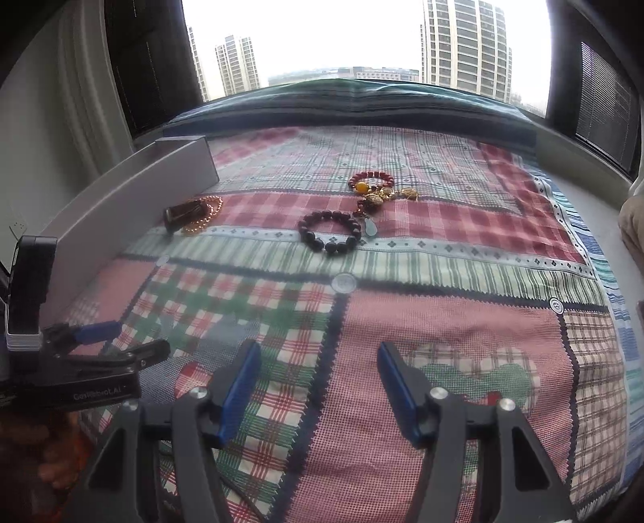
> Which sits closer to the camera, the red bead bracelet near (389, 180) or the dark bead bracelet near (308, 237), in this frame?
Comparing the red bead bracelet near (389, 180) and the dark bead bracelet near (308, 237), the smaller distance from the camera belongs to the dark bead bracelet.
